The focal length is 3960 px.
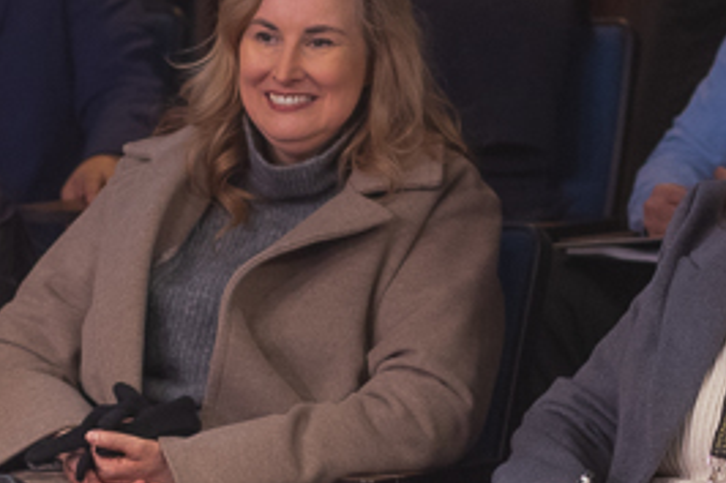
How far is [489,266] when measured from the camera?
5.12 metres

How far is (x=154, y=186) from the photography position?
210 inches

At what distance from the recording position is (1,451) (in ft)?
16.3

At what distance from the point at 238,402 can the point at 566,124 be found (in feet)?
8.74

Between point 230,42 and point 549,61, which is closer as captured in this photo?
point 230,42

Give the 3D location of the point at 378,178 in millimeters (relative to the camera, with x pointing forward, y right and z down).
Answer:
(5113, 19, -81)

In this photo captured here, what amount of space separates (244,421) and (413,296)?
0.30 metres

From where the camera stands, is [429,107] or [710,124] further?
[710,124]

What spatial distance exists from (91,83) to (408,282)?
3208 millimetres

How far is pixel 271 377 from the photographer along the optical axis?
16.2ft

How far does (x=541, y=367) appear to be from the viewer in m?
6.34

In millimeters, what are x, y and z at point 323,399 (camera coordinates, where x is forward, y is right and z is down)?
(4980, -50, 199)

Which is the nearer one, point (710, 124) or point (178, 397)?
point (178, 397)

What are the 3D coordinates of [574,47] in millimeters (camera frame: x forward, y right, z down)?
(7499, 401, -367)

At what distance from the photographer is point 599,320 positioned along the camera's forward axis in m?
6.08

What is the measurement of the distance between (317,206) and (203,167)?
0.61 feet

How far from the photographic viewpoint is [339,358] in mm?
4987

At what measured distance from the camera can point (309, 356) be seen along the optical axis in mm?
5014

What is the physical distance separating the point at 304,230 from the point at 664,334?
674 millimetres

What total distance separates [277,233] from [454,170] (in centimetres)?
25

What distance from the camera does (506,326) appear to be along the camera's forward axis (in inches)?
209
